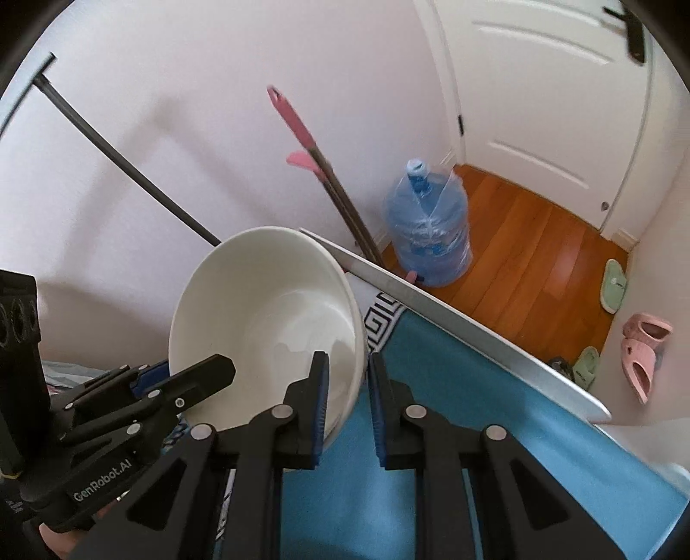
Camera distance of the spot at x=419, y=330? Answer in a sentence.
Looking through the camera, the spot at x=419, y=330 is about 17.3 cm away.
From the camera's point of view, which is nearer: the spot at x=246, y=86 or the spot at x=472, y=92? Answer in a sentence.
Between the spot at x=246, y=86 and the spot at x=472, y=92, the lens is nearest to the spot at x=246, y=86.
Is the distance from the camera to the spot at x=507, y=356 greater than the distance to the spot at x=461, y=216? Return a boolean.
False
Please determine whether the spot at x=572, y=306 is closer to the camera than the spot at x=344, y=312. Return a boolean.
False
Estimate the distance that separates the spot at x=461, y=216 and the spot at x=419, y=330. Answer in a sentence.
The estimated distance from the spot at x=419, y=330 to the spot at x=461, y=216 is 61.9 cm.
